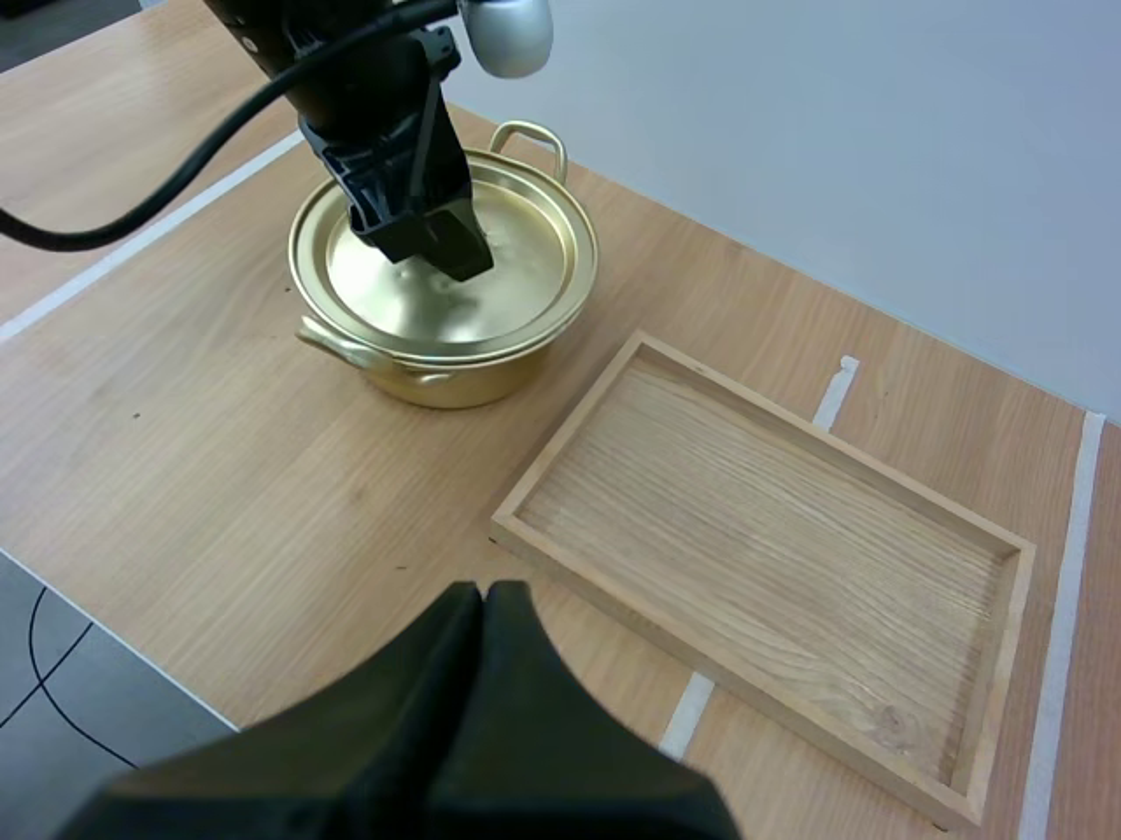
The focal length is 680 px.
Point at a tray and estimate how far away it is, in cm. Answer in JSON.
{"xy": [771, 545], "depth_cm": 37.6}
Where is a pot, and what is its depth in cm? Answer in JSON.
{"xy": [440, 384], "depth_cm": 36.9}
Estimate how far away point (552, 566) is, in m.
0.35
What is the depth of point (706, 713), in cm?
33.1
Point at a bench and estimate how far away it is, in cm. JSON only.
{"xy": [212, 508], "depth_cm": 35.7}
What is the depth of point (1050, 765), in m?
0.34
